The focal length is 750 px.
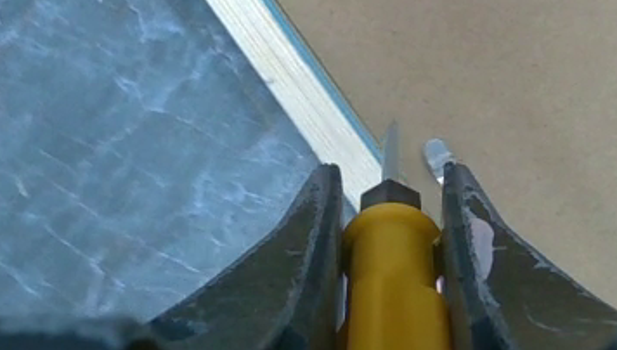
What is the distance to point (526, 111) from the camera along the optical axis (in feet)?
0.772

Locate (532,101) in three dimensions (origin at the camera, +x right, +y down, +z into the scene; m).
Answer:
(0.073, -0.024, 0.234)

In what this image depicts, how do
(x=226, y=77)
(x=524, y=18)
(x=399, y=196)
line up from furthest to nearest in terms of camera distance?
(x=226, y=77), (x=524, y=18), (x=399, y=196)

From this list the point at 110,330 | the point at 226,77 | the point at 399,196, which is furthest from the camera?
the point at 226,77

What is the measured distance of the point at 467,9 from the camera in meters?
0.231

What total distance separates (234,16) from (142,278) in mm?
99

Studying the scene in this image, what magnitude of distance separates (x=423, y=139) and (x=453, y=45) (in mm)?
32

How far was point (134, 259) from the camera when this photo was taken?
274 mm

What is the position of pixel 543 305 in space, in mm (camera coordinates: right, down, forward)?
(26, 14, 81)

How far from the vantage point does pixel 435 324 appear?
76 mm

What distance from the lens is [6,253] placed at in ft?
0.917

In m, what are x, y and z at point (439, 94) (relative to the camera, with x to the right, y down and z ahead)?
(0.043, -0.026, 0.239)

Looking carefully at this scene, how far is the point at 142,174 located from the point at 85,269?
0.131 feet

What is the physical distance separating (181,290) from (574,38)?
0.520ft

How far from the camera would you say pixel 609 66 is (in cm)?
22.8

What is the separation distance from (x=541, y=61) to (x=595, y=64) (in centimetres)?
1.7

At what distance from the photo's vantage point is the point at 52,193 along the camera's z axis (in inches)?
10.75

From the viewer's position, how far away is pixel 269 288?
0.297ft

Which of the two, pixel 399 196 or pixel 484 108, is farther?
pixel 484 108

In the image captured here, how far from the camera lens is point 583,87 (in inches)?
9.08

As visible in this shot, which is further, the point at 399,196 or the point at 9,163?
the point at 9,163

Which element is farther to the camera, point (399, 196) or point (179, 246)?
point (179, 246)

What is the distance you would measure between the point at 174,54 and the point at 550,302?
19.7 cm
